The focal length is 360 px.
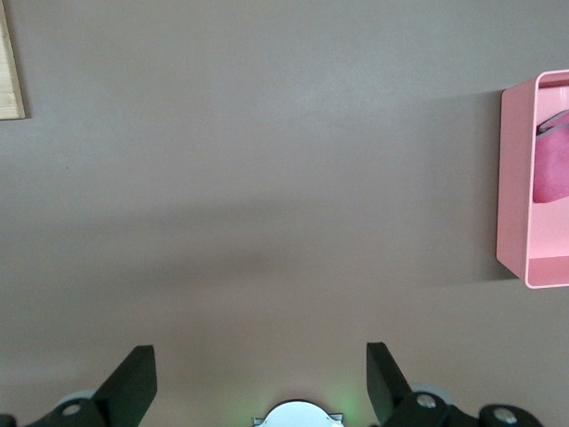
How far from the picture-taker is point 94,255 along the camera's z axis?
665 mm

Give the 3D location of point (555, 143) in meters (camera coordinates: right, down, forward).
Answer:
(0.436, -0.113, 0.571)

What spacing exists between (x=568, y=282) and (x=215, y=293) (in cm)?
58.6

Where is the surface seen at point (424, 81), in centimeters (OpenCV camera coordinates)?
(23.0, -21.7, 58.9)

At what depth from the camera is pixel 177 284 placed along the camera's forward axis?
672 millimetres

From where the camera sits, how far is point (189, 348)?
697 mm

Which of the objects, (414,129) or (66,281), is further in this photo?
(66,281)

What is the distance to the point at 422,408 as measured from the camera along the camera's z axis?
3.93 inches

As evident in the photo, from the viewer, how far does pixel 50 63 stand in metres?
0.600

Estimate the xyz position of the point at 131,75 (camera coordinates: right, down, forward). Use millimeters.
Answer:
(-256, -230, 601)

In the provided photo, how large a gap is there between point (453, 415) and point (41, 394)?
2.917 ft

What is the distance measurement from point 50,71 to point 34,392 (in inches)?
24.79

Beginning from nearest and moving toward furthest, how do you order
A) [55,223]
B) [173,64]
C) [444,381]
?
[173,64] < [55,223] < [444,381]

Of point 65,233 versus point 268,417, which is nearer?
point 65,233

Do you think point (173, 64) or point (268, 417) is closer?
point (173, 64)

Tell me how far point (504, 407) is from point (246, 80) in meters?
0.582

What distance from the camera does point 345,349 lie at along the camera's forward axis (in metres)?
0.690

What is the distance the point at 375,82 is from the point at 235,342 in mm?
538

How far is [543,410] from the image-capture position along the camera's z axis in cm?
70.4

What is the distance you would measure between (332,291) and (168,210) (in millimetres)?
335

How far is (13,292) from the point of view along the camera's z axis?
68.4 cm

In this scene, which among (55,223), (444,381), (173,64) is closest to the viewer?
(173,64)

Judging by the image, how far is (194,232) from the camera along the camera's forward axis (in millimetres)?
651
